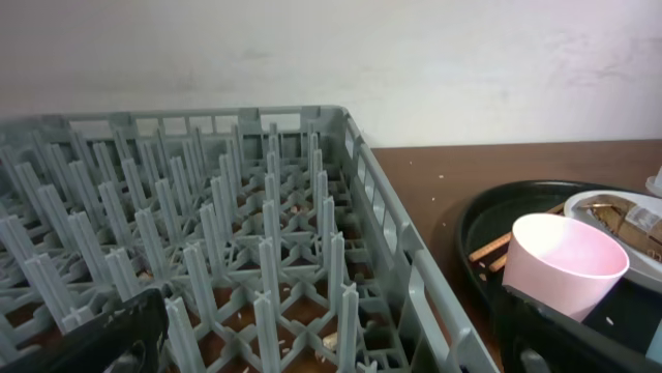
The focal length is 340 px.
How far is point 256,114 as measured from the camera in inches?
20.55

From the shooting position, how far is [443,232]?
413 mm

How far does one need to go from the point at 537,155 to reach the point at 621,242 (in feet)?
0.897

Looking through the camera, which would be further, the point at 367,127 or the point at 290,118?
the point at 367,127

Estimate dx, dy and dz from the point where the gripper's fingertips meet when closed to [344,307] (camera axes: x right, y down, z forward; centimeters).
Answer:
(0.9, 4.0, 11.1)

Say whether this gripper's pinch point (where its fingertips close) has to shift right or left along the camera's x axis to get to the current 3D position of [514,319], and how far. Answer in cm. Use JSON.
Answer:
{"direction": "right", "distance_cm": 4.7}

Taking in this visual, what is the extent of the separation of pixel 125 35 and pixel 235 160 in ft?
0.839

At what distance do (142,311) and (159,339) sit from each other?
0.045 feet

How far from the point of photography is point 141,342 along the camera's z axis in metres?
0.083

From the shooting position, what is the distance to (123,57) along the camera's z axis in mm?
522

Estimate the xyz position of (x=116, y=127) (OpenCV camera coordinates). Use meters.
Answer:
(-0.318, -0.087, 0.492)

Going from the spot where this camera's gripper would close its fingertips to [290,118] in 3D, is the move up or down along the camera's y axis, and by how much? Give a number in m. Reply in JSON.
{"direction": "up", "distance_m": 0.145}

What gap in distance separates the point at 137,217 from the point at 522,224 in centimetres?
33.2

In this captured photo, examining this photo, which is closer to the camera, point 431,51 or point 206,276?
point 206,276

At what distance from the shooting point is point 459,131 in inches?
25.58

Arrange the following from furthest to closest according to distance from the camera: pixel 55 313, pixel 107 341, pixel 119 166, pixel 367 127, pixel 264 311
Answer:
pixel 367 127, pixel 119 166, pixel 55 313, pixel 264 311, pixel 107 341

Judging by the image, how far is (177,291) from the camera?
0.995ft

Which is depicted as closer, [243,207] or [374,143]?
[243,207]

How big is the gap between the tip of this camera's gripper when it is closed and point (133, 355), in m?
0.050

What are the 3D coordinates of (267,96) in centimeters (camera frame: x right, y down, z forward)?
(-11.1, -15.5, 57.8)

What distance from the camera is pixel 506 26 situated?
0.564m

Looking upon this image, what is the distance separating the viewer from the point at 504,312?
0.089 meters

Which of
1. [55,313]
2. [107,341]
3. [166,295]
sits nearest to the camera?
[107,341]

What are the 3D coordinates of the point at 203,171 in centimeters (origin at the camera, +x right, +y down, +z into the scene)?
(-19.2, -2.4, 50.1)

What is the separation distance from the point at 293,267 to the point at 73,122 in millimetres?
437

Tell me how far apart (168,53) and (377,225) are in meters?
0.442

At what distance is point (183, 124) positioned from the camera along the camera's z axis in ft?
1.740
